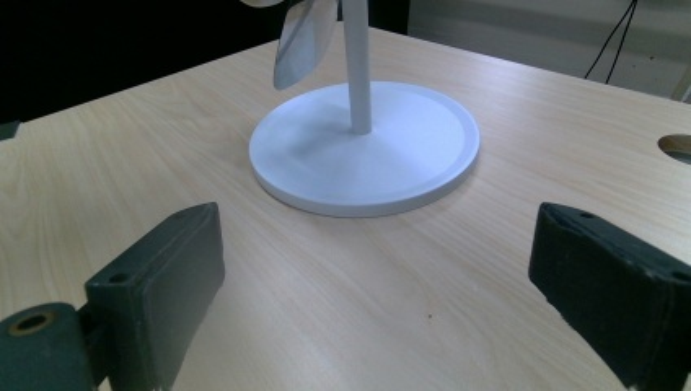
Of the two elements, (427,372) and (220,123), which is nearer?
(427,372)

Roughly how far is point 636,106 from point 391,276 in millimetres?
315

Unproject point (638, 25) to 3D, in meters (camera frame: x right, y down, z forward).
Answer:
(0.887, -0.513, 1.065)

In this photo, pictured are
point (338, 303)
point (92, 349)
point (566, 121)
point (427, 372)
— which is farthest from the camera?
point (566, 121)

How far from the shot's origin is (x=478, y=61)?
18.08 inches

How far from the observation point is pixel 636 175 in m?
0.27

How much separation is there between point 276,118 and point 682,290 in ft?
1.11

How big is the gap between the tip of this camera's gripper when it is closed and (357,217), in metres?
0.14

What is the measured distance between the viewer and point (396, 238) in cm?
24.0

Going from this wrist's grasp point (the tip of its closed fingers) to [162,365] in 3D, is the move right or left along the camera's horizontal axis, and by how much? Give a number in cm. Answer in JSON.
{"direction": "left", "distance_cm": 4.1}

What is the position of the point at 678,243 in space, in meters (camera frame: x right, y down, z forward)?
(0.207, 0.030, 0.218)

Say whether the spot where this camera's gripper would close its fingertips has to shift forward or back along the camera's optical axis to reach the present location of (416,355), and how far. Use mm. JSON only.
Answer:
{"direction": "forward", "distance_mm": 67}

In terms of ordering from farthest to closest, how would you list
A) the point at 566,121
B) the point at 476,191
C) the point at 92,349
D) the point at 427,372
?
1. the point at 566,121
2. the point at 476,191
3. the point at 427,372
4. the point at 92,349

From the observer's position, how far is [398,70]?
18.02 inches

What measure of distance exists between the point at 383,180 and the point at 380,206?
0.03 meters

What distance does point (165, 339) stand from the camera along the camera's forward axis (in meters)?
0.06

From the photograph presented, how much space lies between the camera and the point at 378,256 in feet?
0.75

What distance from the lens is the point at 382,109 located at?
353 mm

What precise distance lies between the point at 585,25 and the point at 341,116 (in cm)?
123.0

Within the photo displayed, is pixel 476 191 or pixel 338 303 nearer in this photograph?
pixel 338 303

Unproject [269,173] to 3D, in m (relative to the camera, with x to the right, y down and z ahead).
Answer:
(-0.061, -0.017, 0.288)

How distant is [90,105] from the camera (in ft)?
1.48

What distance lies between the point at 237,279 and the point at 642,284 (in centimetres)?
20.6

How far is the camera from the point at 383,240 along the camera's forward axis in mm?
240

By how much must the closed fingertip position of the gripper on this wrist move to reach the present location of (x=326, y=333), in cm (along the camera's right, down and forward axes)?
(-1.9, 6.9, 8.0)

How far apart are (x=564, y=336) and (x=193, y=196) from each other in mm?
273

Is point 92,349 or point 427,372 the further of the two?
point 427,372
